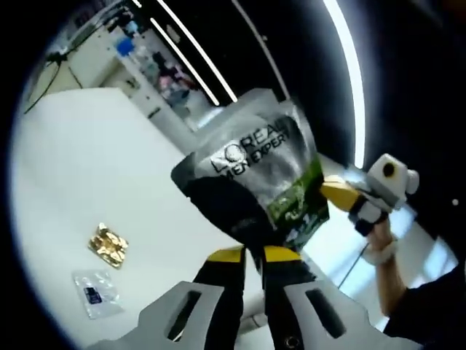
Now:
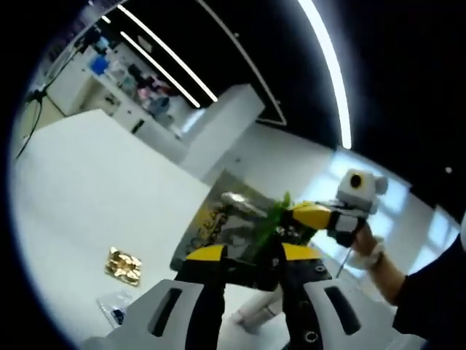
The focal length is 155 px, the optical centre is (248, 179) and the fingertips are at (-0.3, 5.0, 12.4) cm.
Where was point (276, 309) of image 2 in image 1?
[262, 320]
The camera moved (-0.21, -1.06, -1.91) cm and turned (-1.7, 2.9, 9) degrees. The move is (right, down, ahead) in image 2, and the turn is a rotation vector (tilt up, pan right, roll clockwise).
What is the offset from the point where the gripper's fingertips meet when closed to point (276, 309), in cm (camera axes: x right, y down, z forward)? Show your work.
Match in image 1: (262, 320)
Lens distortion: too large to triangulate
Estimated depth ≈ 20.3 cm
Right of the camera ≈ 4.9 cm
Down from the camera ≈ 23.4 cm
From the fingertips = (right, down, depth) − fingertips = (4.9, 23.4, 20.3) − (-0.3, 5.0, 12.4) = (5.2, 18.4, 7.9) cm
If I closed now, would that point be between the fingertips? no
